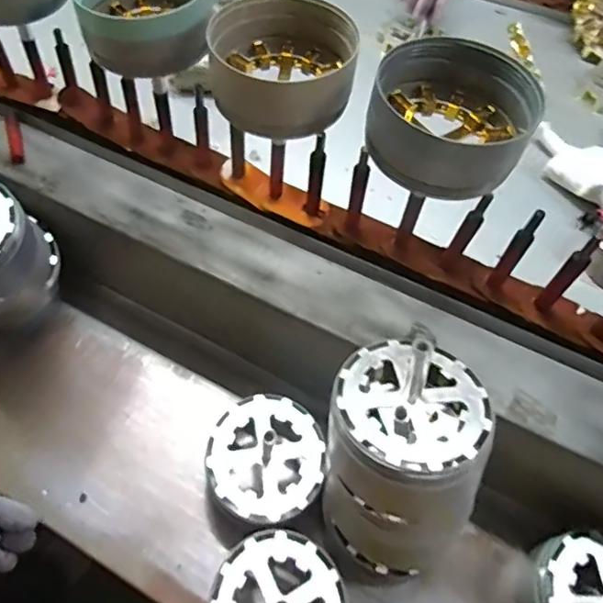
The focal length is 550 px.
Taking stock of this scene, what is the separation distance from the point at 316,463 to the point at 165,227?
31.7 cm

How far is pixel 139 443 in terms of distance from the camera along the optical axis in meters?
0.706

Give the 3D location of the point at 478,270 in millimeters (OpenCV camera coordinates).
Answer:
(189, -39, 606)

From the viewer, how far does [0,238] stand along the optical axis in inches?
21.79

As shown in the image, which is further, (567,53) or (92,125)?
(567,53)

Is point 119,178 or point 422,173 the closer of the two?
point 422,173

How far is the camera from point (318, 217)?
639 millimetres

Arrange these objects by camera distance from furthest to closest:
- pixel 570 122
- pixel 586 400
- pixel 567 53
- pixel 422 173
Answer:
pixel 567 53 → pixel 570 122 → pixel 586 400 → pixel 422 173

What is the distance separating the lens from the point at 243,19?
1.552ft

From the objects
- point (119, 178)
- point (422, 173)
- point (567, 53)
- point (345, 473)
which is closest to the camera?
point (422, 173)

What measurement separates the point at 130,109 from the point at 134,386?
0.361 m

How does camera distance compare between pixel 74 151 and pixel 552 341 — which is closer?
pixel 552 341

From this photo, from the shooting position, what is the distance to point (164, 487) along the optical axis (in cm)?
68.0

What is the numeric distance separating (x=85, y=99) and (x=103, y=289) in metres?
0.278

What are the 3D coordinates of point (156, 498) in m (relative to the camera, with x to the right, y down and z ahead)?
(-0.171, 0.221, 0.676)

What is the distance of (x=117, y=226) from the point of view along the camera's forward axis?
63.1cm

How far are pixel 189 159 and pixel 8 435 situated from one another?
16.46 inches

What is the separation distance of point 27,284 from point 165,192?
0.191 meters

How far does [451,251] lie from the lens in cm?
60.4

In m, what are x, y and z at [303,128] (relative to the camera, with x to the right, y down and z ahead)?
(0.001, -0.156, 0.472)

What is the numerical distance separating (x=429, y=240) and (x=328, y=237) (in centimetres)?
11.6

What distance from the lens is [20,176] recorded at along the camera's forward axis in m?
0.667

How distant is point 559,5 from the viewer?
930mm
